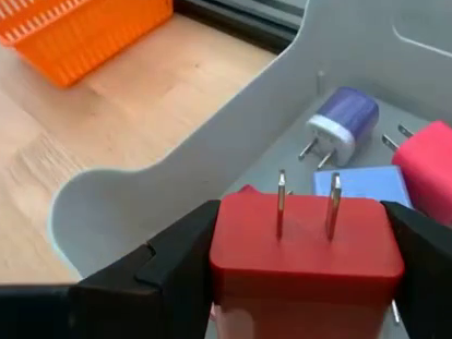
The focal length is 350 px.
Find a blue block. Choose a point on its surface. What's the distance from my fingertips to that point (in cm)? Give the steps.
Where the fingertips would meet: pixel (295, 212), depth ≈ 10.9 cm
Blue block: pixel (376, 182), depth ≈ 16.6 cm
Forward = object depth − fingertip depth = 16.6 − 10.9 = 5.7 cm
Right of the fingertips ≈ 4.4 cm
Down from the fingertips ≈ -0.4 cm
Straight-line distance = √(forward² + right² + down²) = √(5.7² + 4.4² + (-0.4)²) = 7.2 cm
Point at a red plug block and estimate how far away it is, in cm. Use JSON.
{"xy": [451, 173], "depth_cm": 15.5}
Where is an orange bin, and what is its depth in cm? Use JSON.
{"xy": [60, 21], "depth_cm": 24.8}
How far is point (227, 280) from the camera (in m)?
0.078
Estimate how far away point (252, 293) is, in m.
0.080
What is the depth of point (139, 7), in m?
0.291
